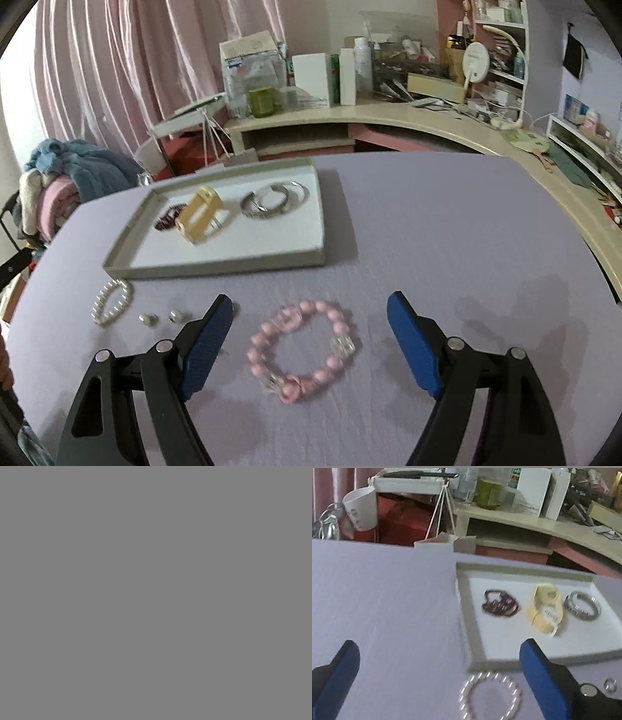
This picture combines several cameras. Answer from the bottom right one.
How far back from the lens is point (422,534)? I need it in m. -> About 0.704 m from the camera.
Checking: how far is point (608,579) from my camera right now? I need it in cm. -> Roughly 51.6 cm from the viewpoint.
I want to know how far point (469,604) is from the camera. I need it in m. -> It's 0.345 m away.
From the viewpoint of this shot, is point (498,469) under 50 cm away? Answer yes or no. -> no
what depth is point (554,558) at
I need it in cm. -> 86.9 cm, roughly.
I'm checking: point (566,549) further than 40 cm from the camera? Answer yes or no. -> yes
